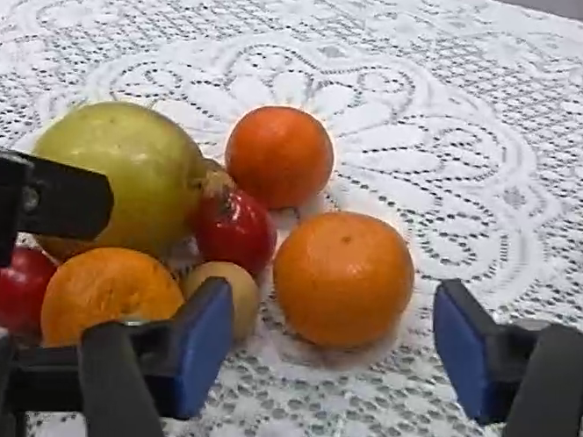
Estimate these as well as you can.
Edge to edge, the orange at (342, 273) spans 4.6 centimetres.
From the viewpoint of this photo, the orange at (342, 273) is 20.6 centimetres away.
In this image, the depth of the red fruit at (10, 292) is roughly 19.3 centimetres.
